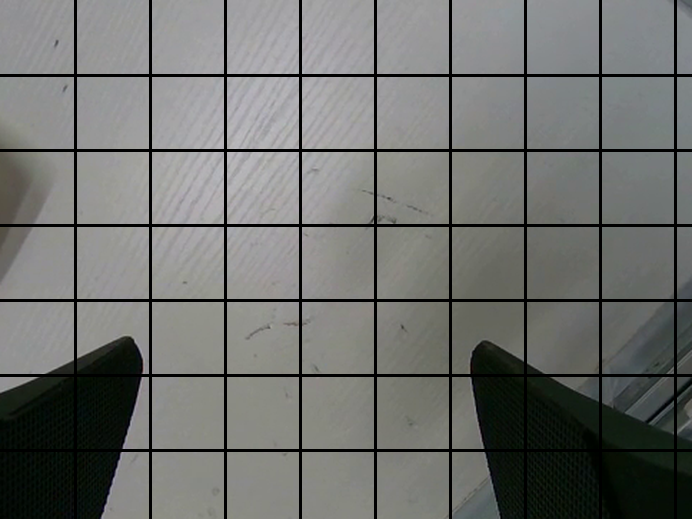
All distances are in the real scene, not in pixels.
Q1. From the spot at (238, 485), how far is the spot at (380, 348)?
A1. Roughly 0.118 metres.

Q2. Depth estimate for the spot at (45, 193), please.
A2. Around 0.298 metres.

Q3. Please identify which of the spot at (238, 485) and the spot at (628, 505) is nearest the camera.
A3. The spot at (628, 505) is closest.

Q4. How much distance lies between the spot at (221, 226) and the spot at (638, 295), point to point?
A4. The distance is about 0.199 metres.

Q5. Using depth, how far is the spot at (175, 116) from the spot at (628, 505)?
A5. Roughly 0.261 metres in a straight line.

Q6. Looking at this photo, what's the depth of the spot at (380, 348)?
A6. 0.279 metres or so.

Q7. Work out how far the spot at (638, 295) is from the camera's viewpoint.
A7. About 0.255 metres from the camera.

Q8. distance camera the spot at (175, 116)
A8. I'd estimate 0.278 metres.

